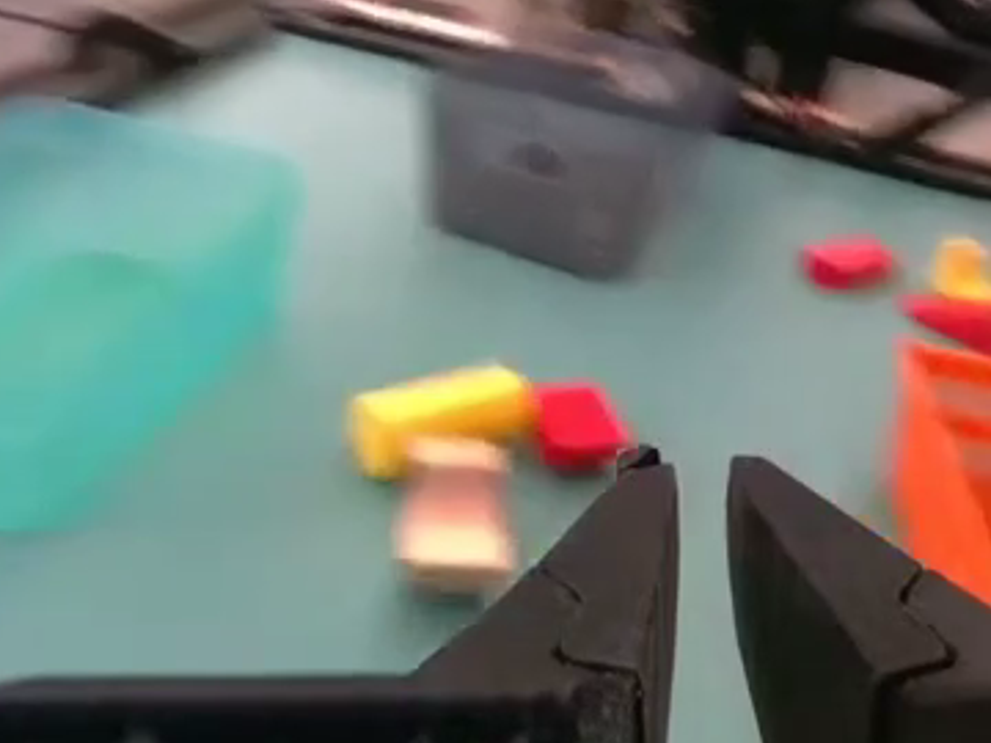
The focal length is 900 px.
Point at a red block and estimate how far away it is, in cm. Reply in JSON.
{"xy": [582, 436], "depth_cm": 31.8}
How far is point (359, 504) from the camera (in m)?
0.278
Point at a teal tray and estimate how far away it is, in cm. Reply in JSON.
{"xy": [6, 284], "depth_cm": 36.8}
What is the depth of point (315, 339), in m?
0.344
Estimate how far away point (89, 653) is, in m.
0.223
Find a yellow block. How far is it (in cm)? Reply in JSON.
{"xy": [472, 400], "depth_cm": 31.9}
